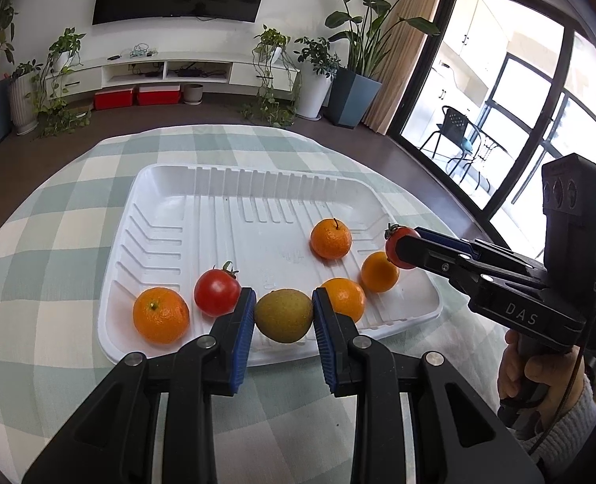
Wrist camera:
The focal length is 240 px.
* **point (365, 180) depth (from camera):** 40.5 centimetres
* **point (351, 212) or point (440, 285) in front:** point (440, 285)
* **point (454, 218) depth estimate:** 170.0 centimetres
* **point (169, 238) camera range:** 20.9 centimetres
